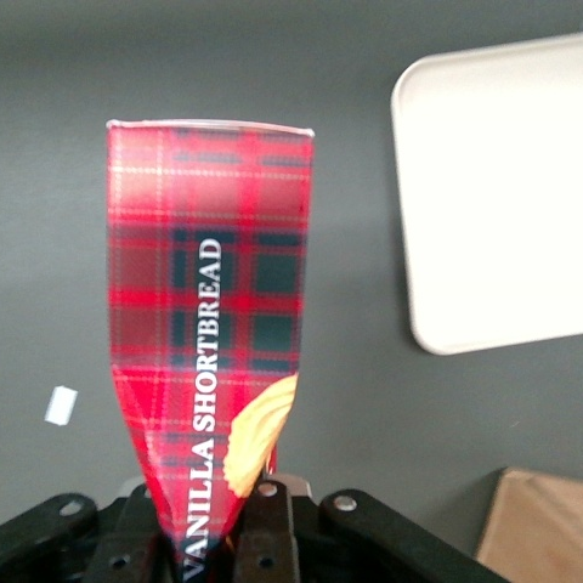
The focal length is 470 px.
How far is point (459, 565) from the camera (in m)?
0.09
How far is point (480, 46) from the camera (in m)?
0.41
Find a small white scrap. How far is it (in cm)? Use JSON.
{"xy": [60, 406], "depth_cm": 45.3}
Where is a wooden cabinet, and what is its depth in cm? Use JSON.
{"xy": [560, 528], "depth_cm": 39.1}
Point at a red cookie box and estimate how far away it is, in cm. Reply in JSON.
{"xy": [210, 281], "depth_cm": 9.8}
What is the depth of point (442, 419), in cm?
46.9
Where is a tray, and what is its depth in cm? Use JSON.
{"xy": [516, 184], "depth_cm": 42.9}
